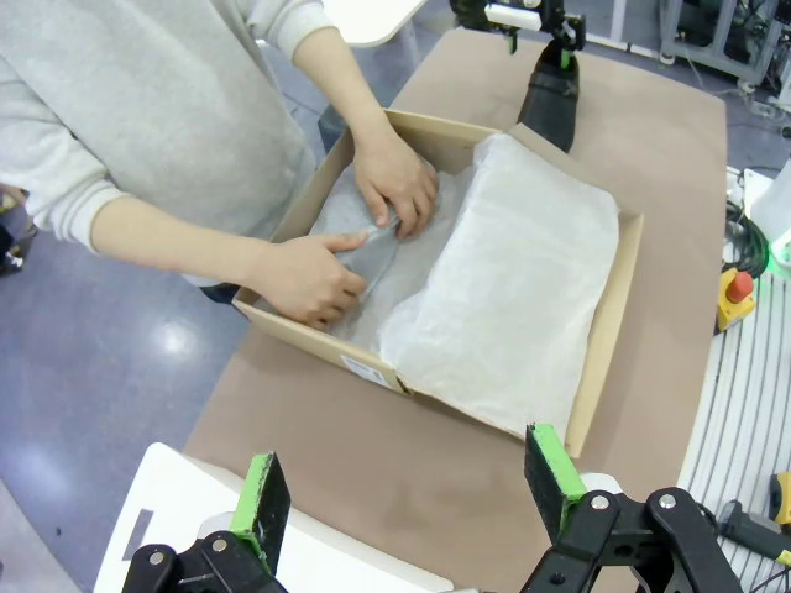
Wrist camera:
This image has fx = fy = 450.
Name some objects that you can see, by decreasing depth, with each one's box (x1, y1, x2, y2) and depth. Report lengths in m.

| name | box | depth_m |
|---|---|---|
| black cable coil | [722, 200, 769, 278] | 0.613 |
| cardboard box | [234, 111, 643, 457] | 0.602 |
| red emergency stop button | [725, 272, 754, 304] | 0.528 |
| white tissue paper | [378, 135, 619, 439] | 0.469 |

